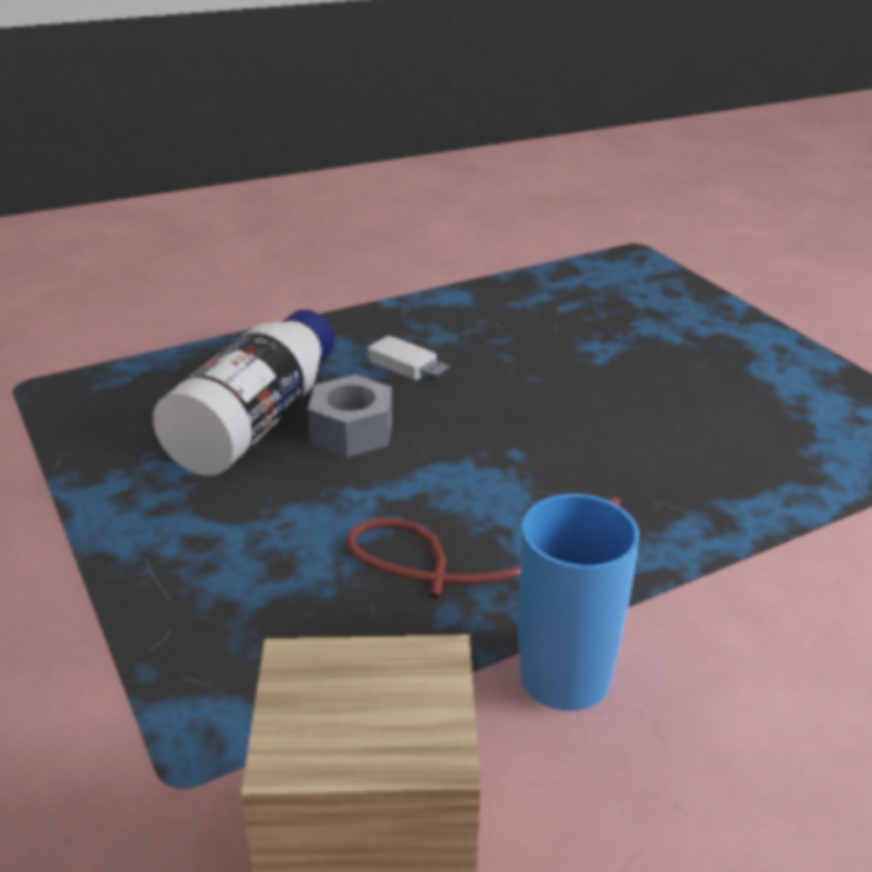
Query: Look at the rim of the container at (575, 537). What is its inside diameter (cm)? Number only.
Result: 4
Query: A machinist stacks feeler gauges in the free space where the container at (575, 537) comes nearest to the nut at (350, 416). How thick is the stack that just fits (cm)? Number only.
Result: 15
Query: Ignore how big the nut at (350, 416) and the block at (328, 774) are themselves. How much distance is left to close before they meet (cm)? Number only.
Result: 19
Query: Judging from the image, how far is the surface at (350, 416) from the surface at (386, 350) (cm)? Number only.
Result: 9
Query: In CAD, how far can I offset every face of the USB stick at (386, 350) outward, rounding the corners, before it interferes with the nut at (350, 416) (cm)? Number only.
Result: 4
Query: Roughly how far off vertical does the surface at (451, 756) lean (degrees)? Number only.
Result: 90
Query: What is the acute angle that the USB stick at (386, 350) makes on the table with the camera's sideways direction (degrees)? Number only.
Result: 38
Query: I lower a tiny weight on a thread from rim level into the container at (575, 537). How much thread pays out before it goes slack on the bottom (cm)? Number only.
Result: 6
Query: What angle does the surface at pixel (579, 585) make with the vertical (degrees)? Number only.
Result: 0
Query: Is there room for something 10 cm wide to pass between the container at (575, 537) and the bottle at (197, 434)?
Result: yep
